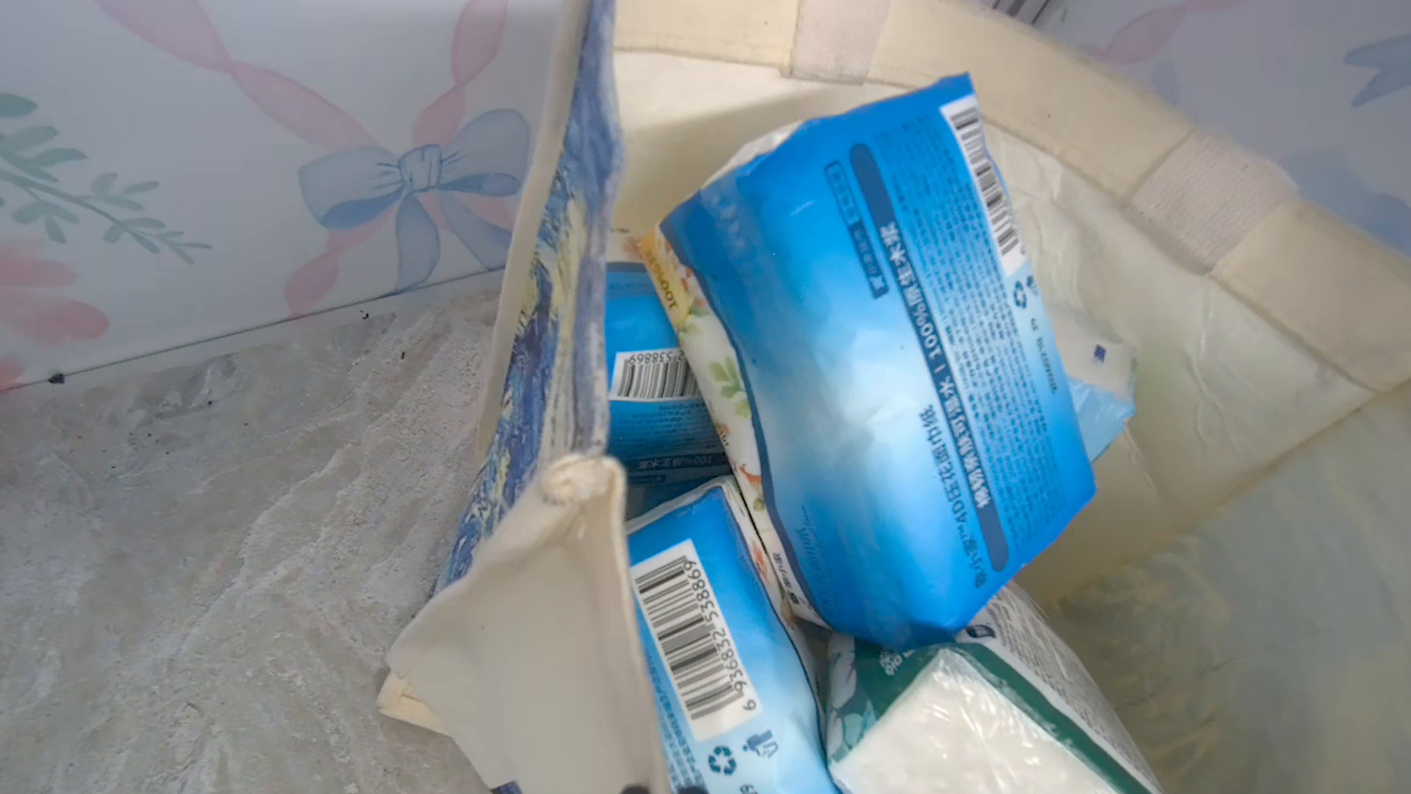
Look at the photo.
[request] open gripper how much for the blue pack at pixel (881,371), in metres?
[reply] 0.092 m.
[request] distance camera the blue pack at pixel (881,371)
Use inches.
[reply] 5.9 in.
